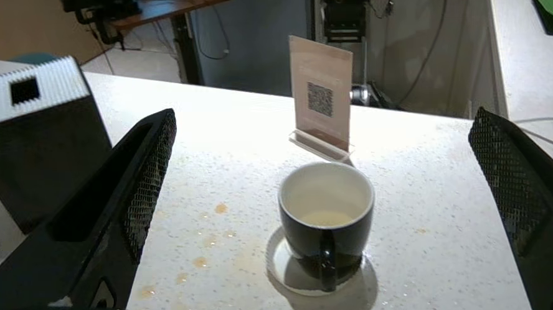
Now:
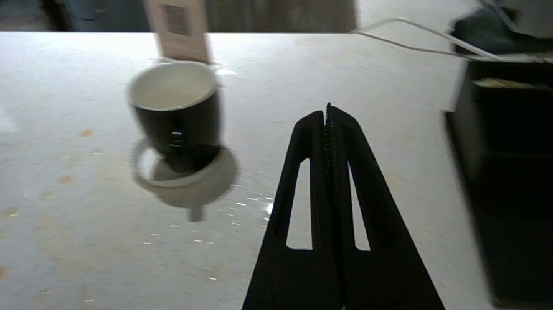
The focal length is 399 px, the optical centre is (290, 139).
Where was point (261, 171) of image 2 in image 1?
[404, 295]
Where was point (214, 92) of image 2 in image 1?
[371, 207]
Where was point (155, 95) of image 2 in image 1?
[303, 196]
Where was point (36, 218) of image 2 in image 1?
[171, 303]
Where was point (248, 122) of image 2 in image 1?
[386, 225]
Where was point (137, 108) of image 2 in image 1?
[286, 214]
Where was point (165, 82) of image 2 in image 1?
[314, 182]
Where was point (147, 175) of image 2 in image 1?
[280, 274]
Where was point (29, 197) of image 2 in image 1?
[166, 276]
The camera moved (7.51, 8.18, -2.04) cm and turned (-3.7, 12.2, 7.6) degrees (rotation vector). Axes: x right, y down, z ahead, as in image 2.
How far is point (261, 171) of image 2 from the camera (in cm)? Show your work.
Match in image 1: (404, 295)
Lens distortion: small
Without the rotation = (404, 295) rotated by (3.7, -12.2, -7.6) degrees = (331, 250)
Disparity in y = 250 - 171 = 79 px
Pixels from centre = 250 - 139 = 111 px
Depth = (focal length * move down - pixels from centre * move ahead) / disparity = (399 * 8.18 - 111 * (-2.04)) / 79 = (3263.82 - (-226.44)) / 79 = 3490.26 / 79 = 44.2 cm
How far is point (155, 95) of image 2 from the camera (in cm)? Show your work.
Match in image 1: (303, 196)
Lens distortion: small
Without the rotation = (303, 196) rotated by (3.7, -12.2, -7.6) degrees = (224, 174)
Disparity in y = 174 - 95 = 79 px
Pixels from centre = 174 - 139 = 35 px
Depth = (focal length * move down - pixels from centre * move ahead) / disparity = (399 * 8.18 - 35 * (-2.04)) / 79 = (3263.82 - (-71.4)) / 79 = 3335.22 / 79 = 42.2 cm
